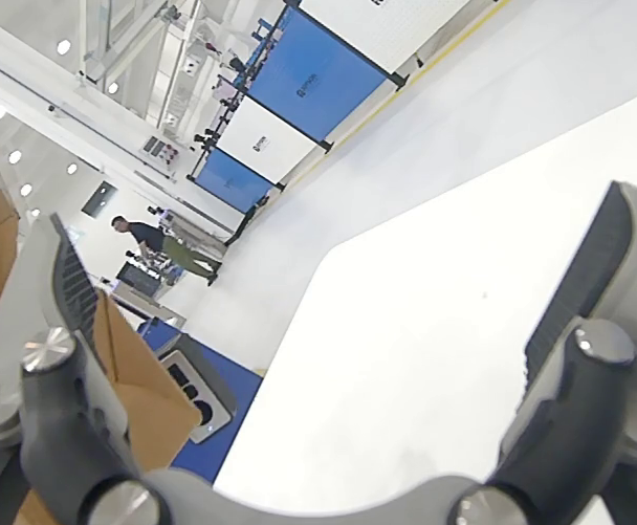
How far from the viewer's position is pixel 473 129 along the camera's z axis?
94.95 inches

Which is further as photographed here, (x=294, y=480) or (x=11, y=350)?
(x=294, y=480)

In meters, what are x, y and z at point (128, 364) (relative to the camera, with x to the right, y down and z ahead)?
(-0.089, 0.048, 0.244)

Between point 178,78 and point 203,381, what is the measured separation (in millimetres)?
5625

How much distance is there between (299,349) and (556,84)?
66.67 inches

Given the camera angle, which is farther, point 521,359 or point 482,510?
point 521,359

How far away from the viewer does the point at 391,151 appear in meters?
3.334

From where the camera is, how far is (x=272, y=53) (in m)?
4.116

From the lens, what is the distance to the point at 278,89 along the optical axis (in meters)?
4.453

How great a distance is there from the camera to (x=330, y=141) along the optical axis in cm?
500.8

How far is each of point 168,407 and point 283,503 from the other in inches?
16.24

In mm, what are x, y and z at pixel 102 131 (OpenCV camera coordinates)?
(-1924, -1169, 4338)

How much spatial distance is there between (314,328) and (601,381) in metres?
0.769

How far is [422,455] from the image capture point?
1.489 ft

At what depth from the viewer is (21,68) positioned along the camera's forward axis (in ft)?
12.322

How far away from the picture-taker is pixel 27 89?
385.2 cm

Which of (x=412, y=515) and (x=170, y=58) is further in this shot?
(x=170, y=58)

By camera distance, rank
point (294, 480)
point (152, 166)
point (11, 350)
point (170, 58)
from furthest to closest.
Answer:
point (170, 58)
point (152, 166)
point (294, 480)
point (11, 350)

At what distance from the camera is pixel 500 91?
7.807 ft

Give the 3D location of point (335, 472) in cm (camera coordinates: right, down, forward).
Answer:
(2.1, 21.5, 55.5)

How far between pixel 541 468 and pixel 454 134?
2684 mm

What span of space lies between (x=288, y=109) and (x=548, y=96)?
9.963 feet

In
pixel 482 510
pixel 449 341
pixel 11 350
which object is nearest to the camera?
pixel 482 510
